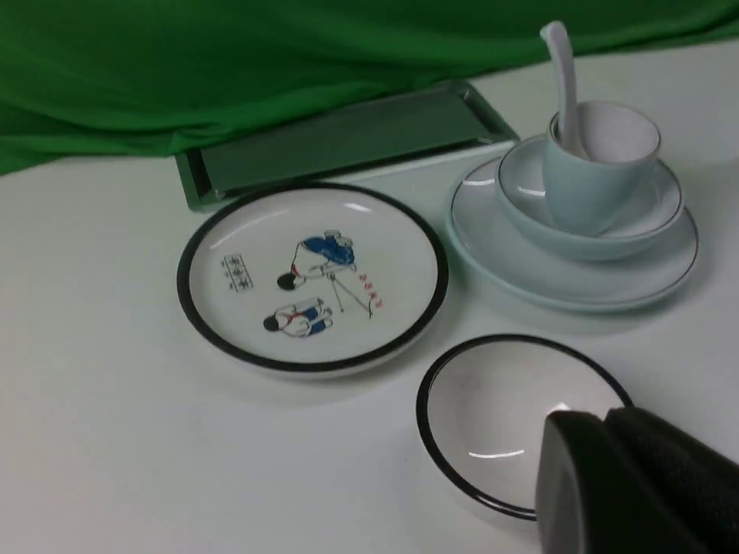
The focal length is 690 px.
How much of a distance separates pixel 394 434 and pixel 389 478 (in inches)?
1.16

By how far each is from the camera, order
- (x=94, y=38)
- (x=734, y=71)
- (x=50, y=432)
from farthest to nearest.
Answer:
(x=734, y=71) → (x=94, y=38) → (x=50, y=432)

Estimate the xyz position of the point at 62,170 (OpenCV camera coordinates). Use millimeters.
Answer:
(-271, -94, 602)

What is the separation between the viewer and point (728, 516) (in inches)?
3.52

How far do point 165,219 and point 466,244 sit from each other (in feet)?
0.791

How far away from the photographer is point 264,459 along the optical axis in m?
0.397

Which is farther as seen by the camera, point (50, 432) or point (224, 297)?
point (224, 297)

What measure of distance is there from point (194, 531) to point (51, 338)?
0.184 metres

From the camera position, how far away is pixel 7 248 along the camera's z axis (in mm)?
528

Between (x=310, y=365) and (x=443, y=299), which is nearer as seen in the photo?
(x=310, y=365)

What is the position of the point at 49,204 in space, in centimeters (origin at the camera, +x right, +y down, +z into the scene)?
(-26.7, -6.1, 56.9)

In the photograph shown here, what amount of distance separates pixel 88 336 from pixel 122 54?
0.257m

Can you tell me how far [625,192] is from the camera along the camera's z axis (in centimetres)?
48.3

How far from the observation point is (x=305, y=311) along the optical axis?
47.6 centimetres

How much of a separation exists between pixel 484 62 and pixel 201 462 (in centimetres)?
49.5

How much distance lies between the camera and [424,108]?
0.671 m

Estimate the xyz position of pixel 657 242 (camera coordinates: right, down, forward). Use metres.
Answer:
(0.206, -0.024, 0.516)

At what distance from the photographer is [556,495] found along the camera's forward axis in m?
0.109

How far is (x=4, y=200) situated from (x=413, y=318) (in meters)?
0.366

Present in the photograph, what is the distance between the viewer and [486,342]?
1.290 ft

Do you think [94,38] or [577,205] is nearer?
[577,205]

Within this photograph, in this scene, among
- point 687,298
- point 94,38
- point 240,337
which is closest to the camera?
point 240,337

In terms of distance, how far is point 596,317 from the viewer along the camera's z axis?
0.484 m
